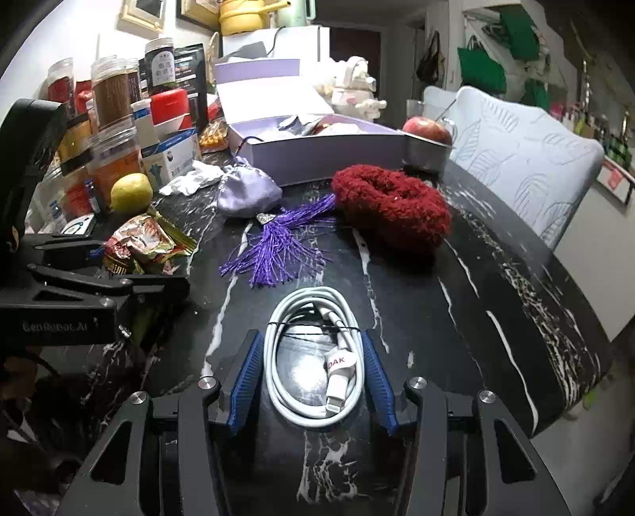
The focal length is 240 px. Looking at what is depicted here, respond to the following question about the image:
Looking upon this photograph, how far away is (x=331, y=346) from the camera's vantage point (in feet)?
0.417

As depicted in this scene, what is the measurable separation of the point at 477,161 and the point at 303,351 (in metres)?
0.605

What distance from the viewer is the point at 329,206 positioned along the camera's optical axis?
0.225 m

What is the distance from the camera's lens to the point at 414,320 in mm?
138

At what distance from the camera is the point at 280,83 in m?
0.464

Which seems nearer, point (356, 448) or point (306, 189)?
point (356, 448)

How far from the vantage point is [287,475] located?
3.04 inches

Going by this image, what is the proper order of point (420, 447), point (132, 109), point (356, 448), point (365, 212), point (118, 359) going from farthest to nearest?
point (132, 109) > point (365, 212) > point (118, 359) > point (356, 448) > point (420, 447)

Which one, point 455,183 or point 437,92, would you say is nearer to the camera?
point 455,183

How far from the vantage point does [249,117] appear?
0.388 meters

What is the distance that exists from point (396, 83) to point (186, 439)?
3880 mm

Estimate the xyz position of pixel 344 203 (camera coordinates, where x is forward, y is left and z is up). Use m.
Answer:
(0.186, -0.025, 0.053)

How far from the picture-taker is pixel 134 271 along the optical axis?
0.120m

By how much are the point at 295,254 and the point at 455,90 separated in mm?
2159

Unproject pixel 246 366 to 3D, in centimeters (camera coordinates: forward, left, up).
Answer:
(8.7, 2.6, -3.7)

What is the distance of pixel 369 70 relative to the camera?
2.705 metres

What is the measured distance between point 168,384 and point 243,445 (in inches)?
2.10

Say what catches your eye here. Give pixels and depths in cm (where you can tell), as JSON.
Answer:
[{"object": "padded chair", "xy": [524, 159]}, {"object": "coiled white cable", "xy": [343, 381]}, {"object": "open lavender box", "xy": [326, 155], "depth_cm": 27.1}, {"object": "red apple", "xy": [427, 129], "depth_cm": 27.3}, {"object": "white plush toy", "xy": [357, 91], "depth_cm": 40.8}, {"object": "purple tassel", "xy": [278, 242], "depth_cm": 19.2}]
